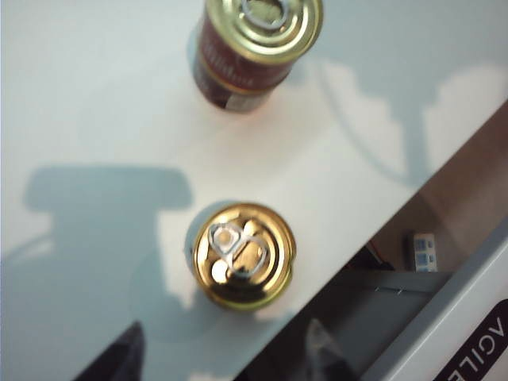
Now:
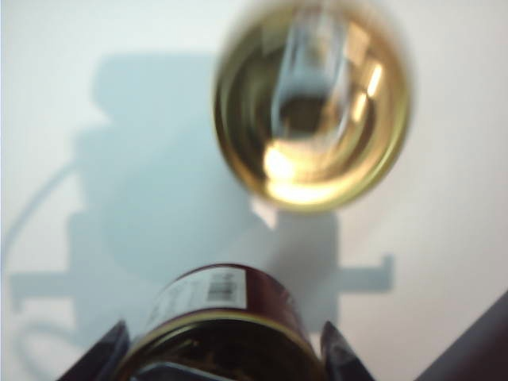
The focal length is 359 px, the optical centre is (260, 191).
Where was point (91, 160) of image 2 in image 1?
[82, 64]
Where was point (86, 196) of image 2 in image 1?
[71, 91]
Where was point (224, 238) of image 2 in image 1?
[181, 145]
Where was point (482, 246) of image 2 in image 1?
[369, 182]
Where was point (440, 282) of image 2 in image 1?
[340, 206]
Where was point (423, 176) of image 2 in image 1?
[331, 125]
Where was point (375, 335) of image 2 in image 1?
hidden
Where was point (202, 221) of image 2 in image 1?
[165, 128]
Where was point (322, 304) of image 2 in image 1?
hidden
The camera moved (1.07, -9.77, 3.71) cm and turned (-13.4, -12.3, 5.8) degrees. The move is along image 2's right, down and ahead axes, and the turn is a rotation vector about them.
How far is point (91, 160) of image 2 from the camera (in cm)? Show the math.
In image 1: (82, 64)
Lens distortion: small
Corrected for the turn = (82, 64) rotated by (13.4, 12.3, -5.8) degrees = (141, -8)
Parallax in y = -8 - 160 = -168 px
Pixels from centre = -8 - 191 = -199 px
Depth = (focal length * move down - pixels from centre * move ahead) / parallax = (359 * (-9.77) - (-199) * 3.71) / (-168) = (-3507.43 - (-738.29)) / (-168) = -2769.14 / (-168) = 16.5 cm
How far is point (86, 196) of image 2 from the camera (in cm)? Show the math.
In image 1: (71, 91)
Lens distortion: small
Corrected for the turn = (71, 91) rotated by (13.4, 12.3, -5.8) degrees = (136, 23)
Parallax in y = 23 - 196 = -173 px
Pixels from centre = 23 - 191 = -168 px
Depth = (focal length * move down - pixels from centre * move ahead) / parallax = (359 * (-9.77) - (-168) * 3.71) / (-173) = (-3507.43 - (-623.28)) / (-173) = -2884.15 / (-173) = 16.7 cm
